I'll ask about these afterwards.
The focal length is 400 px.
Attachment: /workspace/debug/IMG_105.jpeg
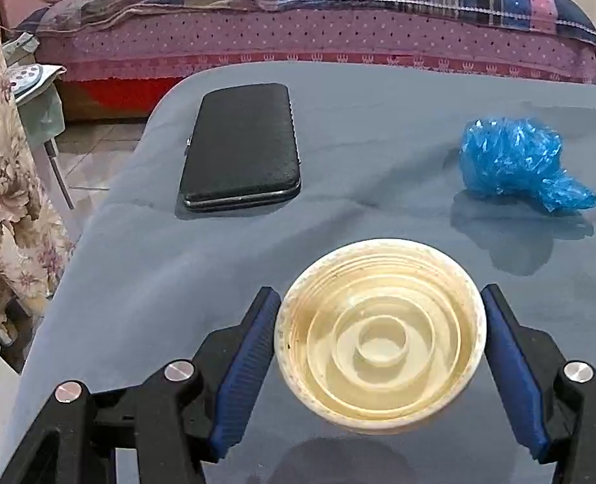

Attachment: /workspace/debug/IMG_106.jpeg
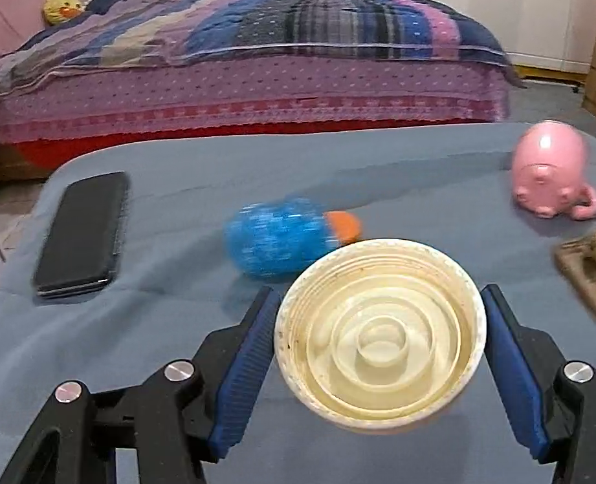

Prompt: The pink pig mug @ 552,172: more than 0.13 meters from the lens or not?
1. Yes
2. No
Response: 1

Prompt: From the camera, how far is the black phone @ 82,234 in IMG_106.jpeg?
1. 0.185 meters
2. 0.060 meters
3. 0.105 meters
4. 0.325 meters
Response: 4

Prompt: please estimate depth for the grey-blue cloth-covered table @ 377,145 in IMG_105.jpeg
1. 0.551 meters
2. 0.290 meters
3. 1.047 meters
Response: 2

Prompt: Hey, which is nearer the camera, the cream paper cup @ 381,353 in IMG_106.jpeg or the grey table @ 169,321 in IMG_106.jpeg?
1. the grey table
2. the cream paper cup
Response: 2

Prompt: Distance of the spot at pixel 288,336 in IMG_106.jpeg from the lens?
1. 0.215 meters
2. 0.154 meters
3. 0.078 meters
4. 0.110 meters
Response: 4

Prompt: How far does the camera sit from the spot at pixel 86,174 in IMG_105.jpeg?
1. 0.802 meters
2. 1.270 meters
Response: 2

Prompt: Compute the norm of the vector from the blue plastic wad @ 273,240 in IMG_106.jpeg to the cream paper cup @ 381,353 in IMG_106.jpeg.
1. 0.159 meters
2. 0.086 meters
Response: 1

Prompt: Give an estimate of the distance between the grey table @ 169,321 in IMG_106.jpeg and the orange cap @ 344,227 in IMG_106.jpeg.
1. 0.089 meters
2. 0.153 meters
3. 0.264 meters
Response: 2

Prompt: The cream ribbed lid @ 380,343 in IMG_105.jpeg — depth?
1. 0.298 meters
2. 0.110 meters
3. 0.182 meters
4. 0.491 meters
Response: 2

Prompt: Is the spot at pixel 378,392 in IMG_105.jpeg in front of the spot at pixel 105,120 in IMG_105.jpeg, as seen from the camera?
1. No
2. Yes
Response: 2

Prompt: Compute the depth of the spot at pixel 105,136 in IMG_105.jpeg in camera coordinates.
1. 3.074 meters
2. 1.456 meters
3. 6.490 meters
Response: 2

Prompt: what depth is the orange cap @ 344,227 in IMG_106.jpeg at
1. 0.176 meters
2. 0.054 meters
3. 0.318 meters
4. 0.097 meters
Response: 3

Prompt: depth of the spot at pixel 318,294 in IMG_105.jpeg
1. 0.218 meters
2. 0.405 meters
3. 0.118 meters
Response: 3

